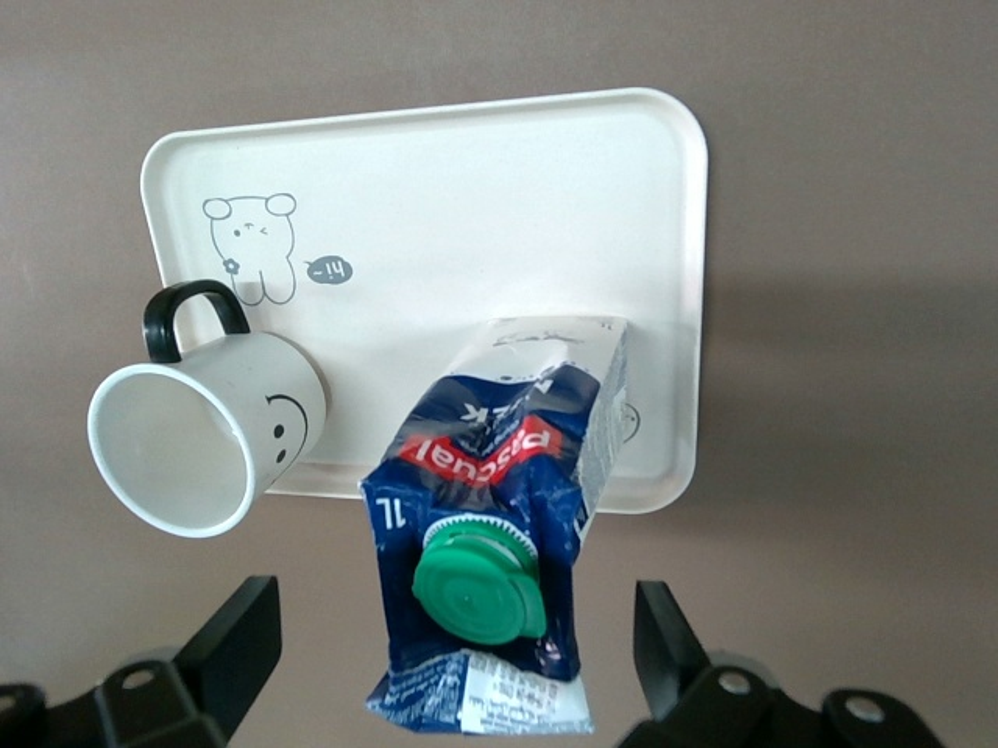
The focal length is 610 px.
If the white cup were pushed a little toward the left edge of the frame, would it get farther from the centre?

yes

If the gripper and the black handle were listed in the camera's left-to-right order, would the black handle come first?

yes

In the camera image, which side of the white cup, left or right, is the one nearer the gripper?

right

